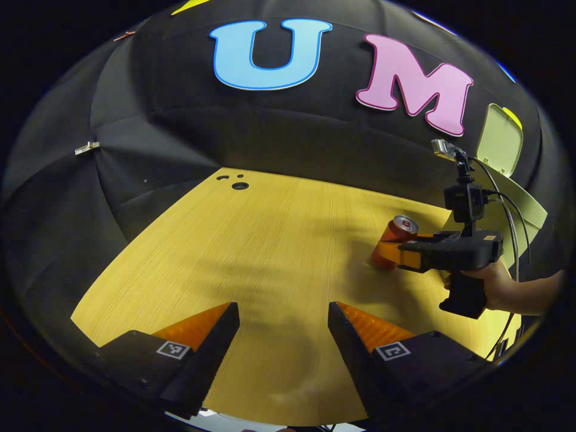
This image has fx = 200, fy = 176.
1. At which pixel can you see the bare table, and how far away, in inches? Return JSON.
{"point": [234, 252], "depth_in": 14.2}
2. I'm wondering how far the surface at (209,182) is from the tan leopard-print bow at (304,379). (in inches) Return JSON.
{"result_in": null}
3. please estimate depth for the surface at (302,347)
(in inches) Return JSON.
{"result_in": 8.4}
4. the depth at the can, in inches? Return JSON.
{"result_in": 10.4}
5. What's the length of the vector from the surface at (225,226) to the surface at (246,236), in inches? Return JSON.
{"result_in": 2.4}
